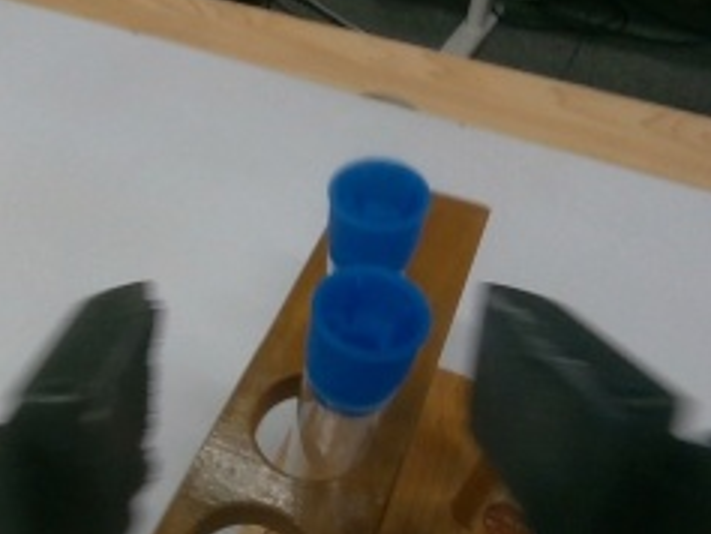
the point at (x=106, y=88) distance to camera	34 centimetres
direct distance the point at (x=106, y=88)–the point at (x=106, y=337)	30 centimetres
camera range to the point at (x=574, y=505)	8 centimetres
the point at (x=106, y=22) camera distance	43 centimetres
which farther the point at (x=58, y=124) or the point at (x=319, y=412)	the point at (x=58, y=124)
